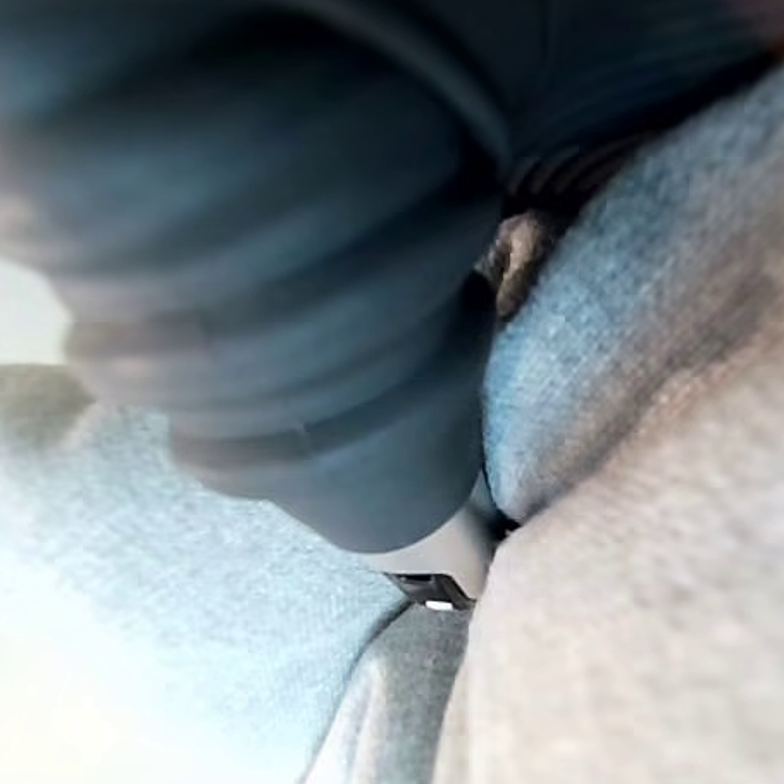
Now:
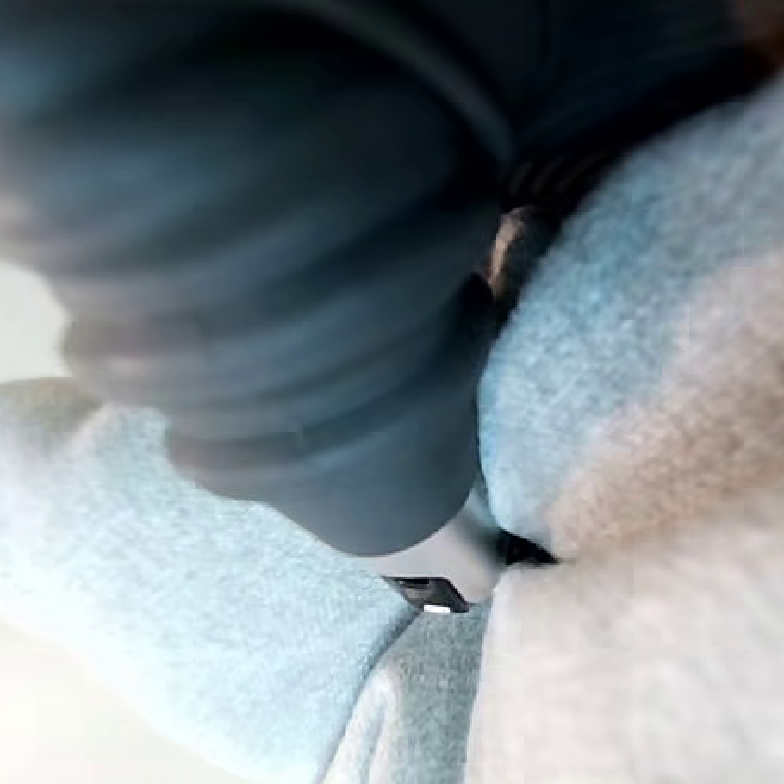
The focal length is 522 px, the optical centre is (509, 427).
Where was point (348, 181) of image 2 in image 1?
on the gripper
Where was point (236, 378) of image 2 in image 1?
on the gripper
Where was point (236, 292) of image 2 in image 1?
on the gripper
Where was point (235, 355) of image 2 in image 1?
on the gripper
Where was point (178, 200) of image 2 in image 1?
on the gripper
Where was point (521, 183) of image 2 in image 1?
on the gripper
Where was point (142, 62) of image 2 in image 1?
on the gripper
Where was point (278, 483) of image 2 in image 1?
on the gripper
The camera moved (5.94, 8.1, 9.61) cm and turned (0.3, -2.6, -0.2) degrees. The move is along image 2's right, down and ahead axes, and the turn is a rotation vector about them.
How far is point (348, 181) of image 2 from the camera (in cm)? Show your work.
Match in image 1: it moves with the camera, so can't triangulate
Depth ≈ 4.1 cm
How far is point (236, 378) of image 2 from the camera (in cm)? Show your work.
Match in image 1: it moves with the camera, so can't triangulate
Depth ≈ 4.9 cm
